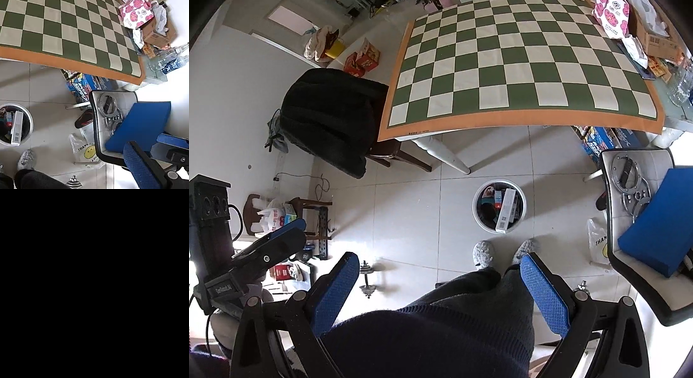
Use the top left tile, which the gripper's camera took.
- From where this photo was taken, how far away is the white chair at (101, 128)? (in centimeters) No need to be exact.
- about 92 centimeters
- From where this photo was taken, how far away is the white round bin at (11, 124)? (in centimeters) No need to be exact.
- about 79 centimeters
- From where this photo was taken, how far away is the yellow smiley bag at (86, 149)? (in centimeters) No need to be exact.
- about 120 centimeters
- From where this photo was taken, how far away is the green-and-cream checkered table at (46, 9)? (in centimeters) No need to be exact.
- about 55 centimeters
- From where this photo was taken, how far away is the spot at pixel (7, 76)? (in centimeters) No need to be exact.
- about 106 centimeters
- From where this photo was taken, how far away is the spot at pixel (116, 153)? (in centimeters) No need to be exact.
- about 82 centimeters
